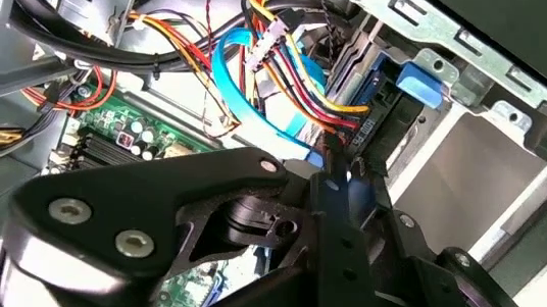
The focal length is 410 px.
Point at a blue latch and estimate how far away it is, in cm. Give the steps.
Position in the image: (418, 84)
Edge pixels: (401, 71), (443, 98)
Span in pixels = √((443 - 401)² + (98 - 71)²) = 50 px
Actual span ≈ 1.8 cm
Distance = focal length × actual span / span in pixels = 410 × 1.8 / 50 = 14.8 cm
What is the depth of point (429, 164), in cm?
30.6
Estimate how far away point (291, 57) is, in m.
0.14
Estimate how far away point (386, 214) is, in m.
0.13
